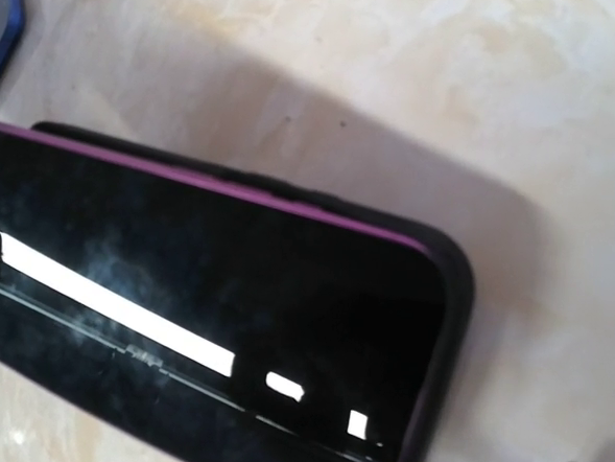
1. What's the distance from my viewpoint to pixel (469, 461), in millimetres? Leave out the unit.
108
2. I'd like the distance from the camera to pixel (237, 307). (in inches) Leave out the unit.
4.5
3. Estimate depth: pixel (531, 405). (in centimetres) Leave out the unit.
10.2
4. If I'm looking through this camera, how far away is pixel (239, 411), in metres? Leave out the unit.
0.118
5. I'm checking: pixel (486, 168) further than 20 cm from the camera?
no
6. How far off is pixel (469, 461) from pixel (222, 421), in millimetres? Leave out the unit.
57
